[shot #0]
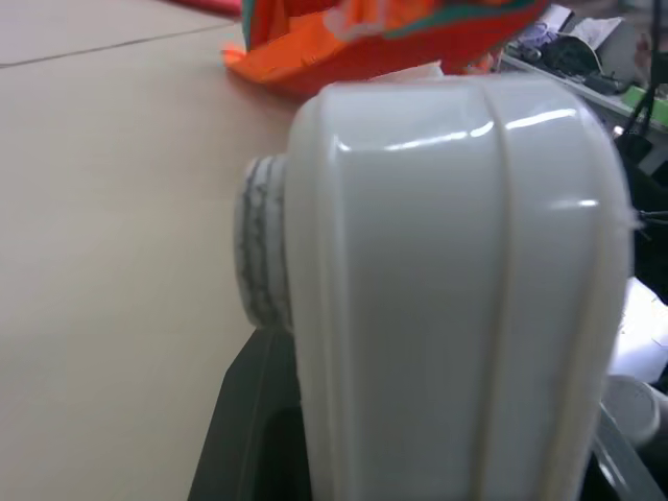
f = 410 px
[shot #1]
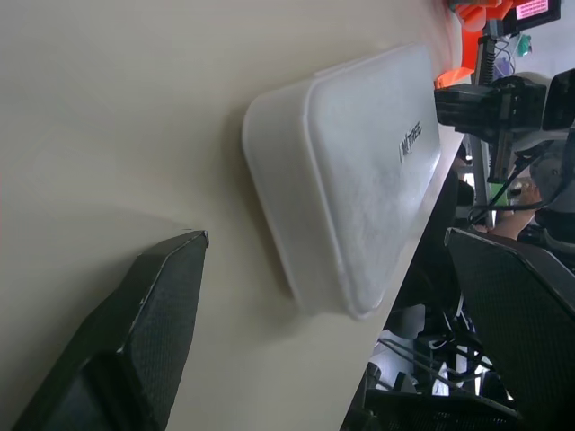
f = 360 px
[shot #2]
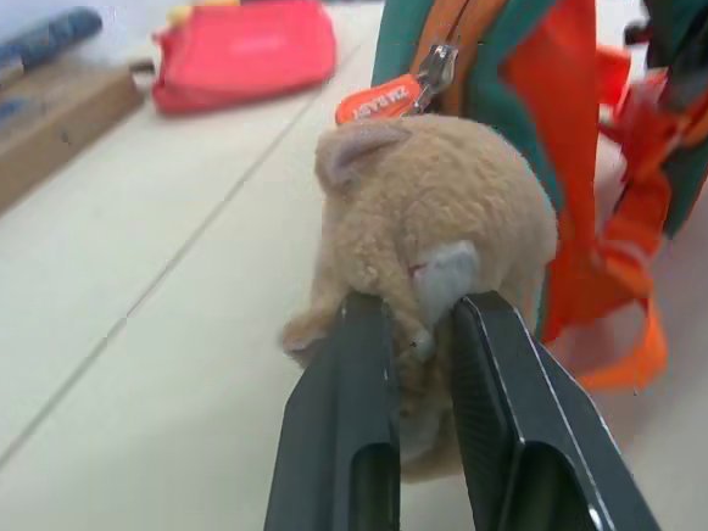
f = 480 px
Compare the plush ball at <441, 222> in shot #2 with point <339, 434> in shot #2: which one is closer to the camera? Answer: point <339, 434> in shot #2
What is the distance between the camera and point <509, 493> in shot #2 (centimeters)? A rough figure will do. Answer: approx. 6 cm
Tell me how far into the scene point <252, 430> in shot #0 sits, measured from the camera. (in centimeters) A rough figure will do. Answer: approx. 6 cm
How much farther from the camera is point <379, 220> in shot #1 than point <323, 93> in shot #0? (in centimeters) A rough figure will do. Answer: 7 cm
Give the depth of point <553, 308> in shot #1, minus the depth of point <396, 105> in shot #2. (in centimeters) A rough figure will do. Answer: -7 cm
